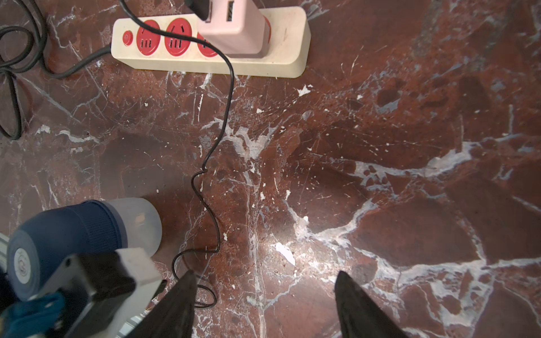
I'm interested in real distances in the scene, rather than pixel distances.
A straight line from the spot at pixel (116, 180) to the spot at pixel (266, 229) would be 24.9 centimetres long.
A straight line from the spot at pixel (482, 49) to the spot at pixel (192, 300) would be 25.3 centimetres long.
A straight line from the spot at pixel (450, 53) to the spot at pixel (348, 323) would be 19.8 centimetres long.
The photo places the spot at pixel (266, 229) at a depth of 21.0 centimetres.
